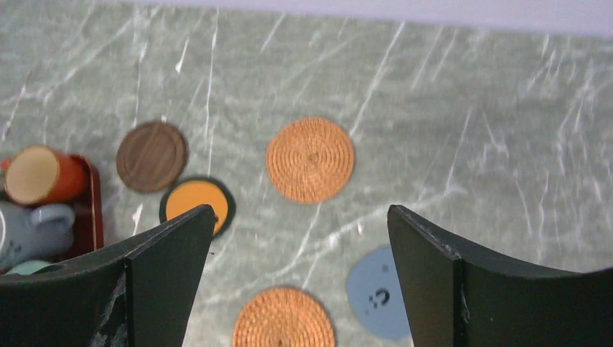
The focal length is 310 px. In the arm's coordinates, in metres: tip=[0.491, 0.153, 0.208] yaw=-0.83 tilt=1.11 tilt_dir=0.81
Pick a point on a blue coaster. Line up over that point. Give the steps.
Blue coaster: pixel (373, 285)
Going straight down, the gripper lands at: (334, 231)
Error right in the picture ~ 0.040 m
Error up in the picture ~ -0.056 m
Picture right, in the arm's axes = (cos(yaw), sin(yaw)) = (cos(-0.83), sin(-0.83)) = (0.675, -0.738)
Picture up, in the arm's axes = (-sin(yaw), cos(yaw)) = (0.738, 0.675)
Move = error right * picture right + error up * picture up = 0.040 * (0.675, -0.738) + (-0.056) * (0.738, 0.675) = (-0.014, -0.067) m
Target = tip + move = (0.491, 0.153) + (-0.014, -0.067) = (0.477, 0.086) m
Distance to move = sqrt((-0.014)**2 + (-0.067)**2) = 0.068 m
Already lined up (within 0.02 m)? 0.068 >= 0.02, so no
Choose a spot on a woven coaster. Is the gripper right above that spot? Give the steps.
Woven coaster: pixel (284, 321)
Going straight down, the gripper lands at: (334, 231)
Error right in the picture ~ -0.052 m
Error up in the picture ~ -0.092 m
Picture right, in the arm's axes = (cos(yaw), sin(yaw)) = (cos(-0.83), sin(-0.83)) = (0.675, -0.738)
Picture up, in the arm's axes = (-sin(yaw), cos(yaw)) = (0.738, 0.675)
Move = error right * picture right + error up * picture up = -0.052 * (0.675, -0.738) + (-0.092) * (0.738, 0.675) = (-0.103, -0.024) m
Target = tip + move = (0.491, 0.153) + (-0.103, -0.024) = (0.388, 0.129) m
Distance to move = sqrt((-0.103)**2 + (-0.024)**2) = 0.106 m
Lined up (within 0.02 m)? 0.106 >= 0.02, so no
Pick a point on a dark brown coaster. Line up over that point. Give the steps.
Dark brown coaster: pixel (152, 153)
Going straight down, the gripper lands at: (334, 231)
Error right in the picture ~ -0.219 m
Error up in the picture ~ 0.091 m
Picture right, in the arm's axes = (cos(yaw), sin(yaw)) = (cos(-0.83), sin(-0.83)) = (0.675, -0.738)
Picture up, in the arm's axes = (-sin(yaw), cos(yaw)) = (0.738, 0.675)
Move = error right * picture right + error up * picture up = -0.219 * (0.675, -0.738) + 0.091 * (0.738, 0.675) = (-0.081, 0.223) m
Target = tip + move = (0.491, 0.153) + (-0.081, 0.223) = (0.410, 0.376) m
Distance to move = sqrt((-0.081)**2 + 0.223**2) = 0.237 m
Already lined up (within 0.02 m)? 0.237 >= 0.02, so no
